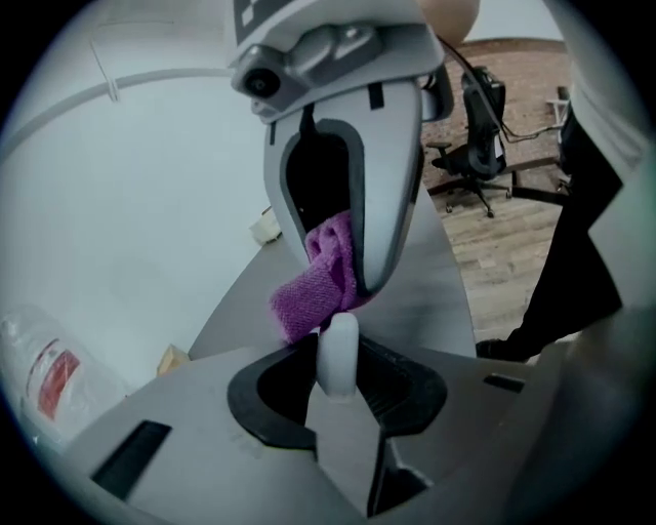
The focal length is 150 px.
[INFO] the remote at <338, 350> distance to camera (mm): 61
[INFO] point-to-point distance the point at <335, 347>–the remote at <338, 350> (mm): 2
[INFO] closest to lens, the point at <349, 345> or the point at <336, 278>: point at <349, 345>
